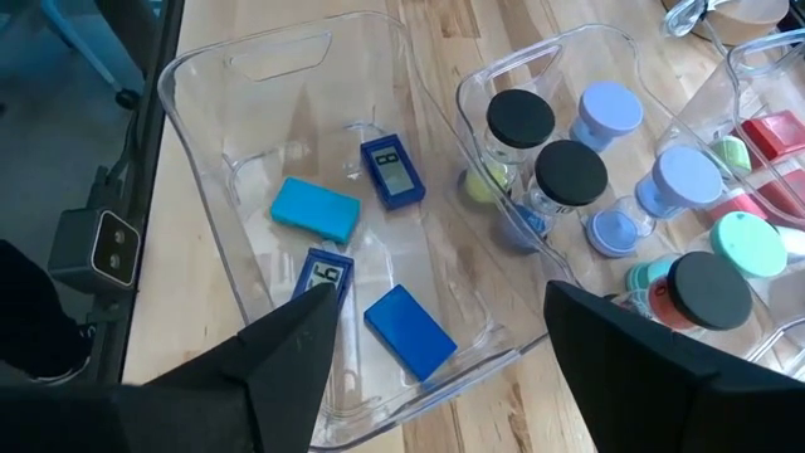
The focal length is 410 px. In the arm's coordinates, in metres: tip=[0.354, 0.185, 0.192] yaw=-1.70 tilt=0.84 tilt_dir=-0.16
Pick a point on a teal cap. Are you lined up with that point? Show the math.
Teal cap: pixel (745, 239)
Spot straight below the gripper: (413, 383)
Error right in the picture: about 0.202 m
Error up in the picture: about 0.076 m
Picture right, in the arm's axes = (cos(yaw), sin(yaw)) = (cos(-1.70), sin(-1.70)) = (-0.129, -0.992)
Picture up, in the arm's axes = (-sin(yaw), cos(yaw)) = (0.992, -0.129)
Move = error right * picture right + error up * picture up = 0.202 * (-0.129, -0.992) + 0.076 * (0.992, -0.129) = (0.049, -0.210) m
Target = tip + move = (0.354, 0.185) + (0.049, -0.210) = (0.403, -0.025) m
Length of the move = sqrt(0.049^2 + (-0.210)^2) = 0.216 m
Lined up (within 0.02 m)? 0.216 >= 0.02, so no
